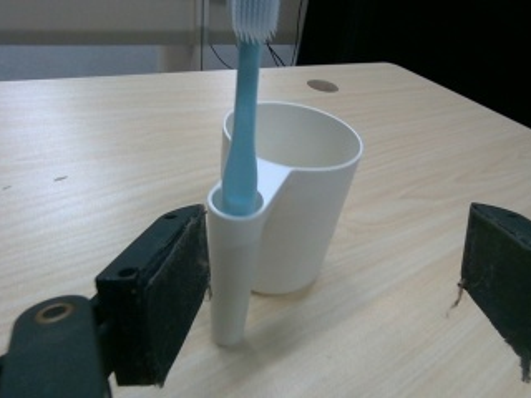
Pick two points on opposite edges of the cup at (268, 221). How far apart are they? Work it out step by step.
Real size ≈ 14.2 cm
Opposite edges: (224, 344), (309, 108)
Size in pixels = √((309 - 224)² + (344 - 108)²) = 251 px
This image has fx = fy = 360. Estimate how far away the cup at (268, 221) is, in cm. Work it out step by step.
Depth = focal length × real size / size in pixels = 360 × 14.2 / 251 = 20.4 cm
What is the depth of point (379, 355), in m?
0.205
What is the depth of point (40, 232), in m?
0.226
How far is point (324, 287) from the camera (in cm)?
23.6
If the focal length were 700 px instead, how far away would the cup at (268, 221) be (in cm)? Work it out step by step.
Depth = focal length × real size / size in pixels = 700 × 14.2 / 251 = 39.6 cm
